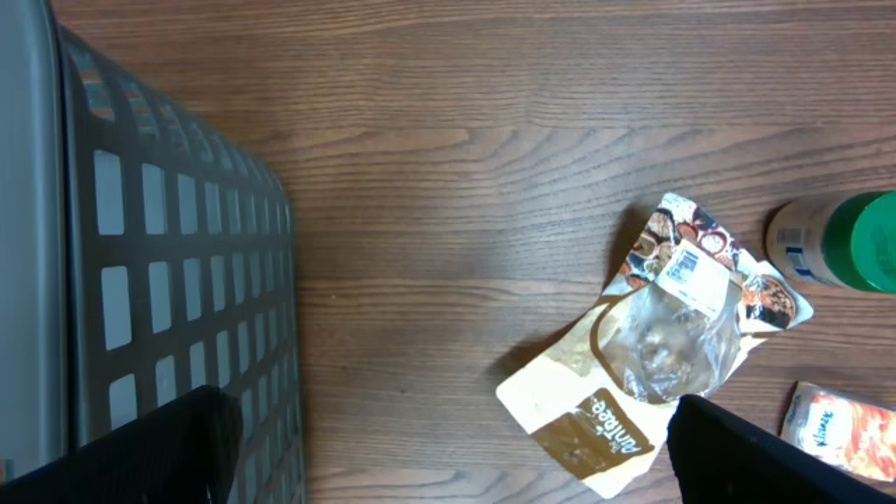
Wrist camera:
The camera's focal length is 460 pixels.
Q1. Tapping the white label at (692,279) on its left edge sends it which way, toward the centre or away from the centre of the image?
A1. away from the centre

Q2. Which way would a fan aimed from the bottle at (832,230) at the white label at (692,279) push the air, right or left as seen by the camera?
A2. left

Q3. If a perception system reported the bottle at (832,230)'s side relative to the gripper in the camera view with left and right swapped by a bug, which side would it report, left or right?
A3. left

